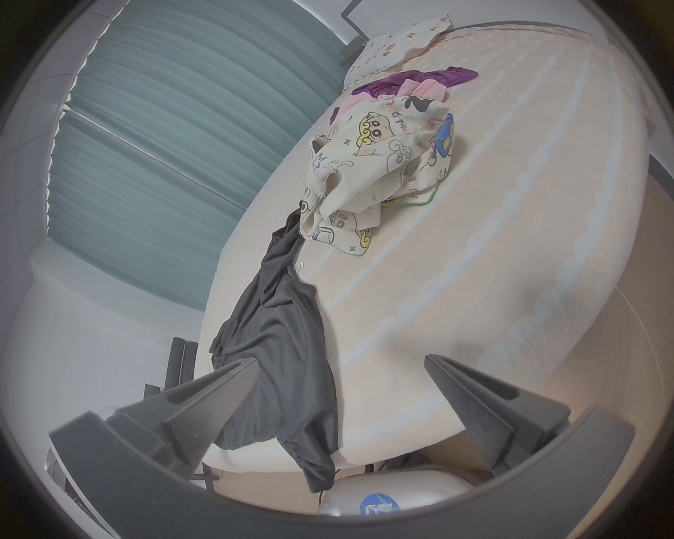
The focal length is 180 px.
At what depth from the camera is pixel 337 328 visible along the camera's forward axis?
0.211 metres

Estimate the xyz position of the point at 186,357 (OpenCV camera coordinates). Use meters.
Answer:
(-1.734, 1.014, 1.599)

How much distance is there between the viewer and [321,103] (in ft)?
3.872

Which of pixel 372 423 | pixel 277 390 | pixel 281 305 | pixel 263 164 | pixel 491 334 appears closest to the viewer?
pixel 491 334

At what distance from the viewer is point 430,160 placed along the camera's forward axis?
0.168 m

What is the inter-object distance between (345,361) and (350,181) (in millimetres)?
183

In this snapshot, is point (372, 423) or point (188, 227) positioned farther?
point (188, 227)

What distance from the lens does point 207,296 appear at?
6.796ft

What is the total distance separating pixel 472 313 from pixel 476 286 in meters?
0.022

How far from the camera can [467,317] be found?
12.1cm

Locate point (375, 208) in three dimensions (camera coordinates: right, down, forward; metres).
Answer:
(0.047, -0.074, 0.210)

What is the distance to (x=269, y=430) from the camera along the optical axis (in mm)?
203

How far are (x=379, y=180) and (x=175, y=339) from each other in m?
2.616

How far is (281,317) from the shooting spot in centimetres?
27.9

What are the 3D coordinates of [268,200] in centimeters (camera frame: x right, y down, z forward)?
(-31.6, -32.1, 78.6)

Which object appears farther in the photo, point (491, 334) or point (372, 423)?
point (372, 423)

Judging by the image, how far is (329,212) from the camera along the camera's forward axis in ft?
0.586

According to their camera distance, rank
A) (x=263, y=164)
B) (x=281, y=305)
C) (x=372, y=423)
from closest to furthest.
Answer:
(x=372, y=423) < (x=281, y=305) < (x=263, y=164)

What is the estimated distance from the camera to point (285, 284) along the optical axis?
0.298 meters

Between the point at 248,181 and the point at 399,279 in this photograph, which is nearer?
the point at 399,279

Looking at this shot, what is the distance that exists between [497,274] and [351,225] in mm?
153

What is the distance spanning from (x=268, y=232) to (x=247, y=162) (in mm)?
1216

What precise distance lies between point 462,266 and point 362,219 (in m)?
0.122
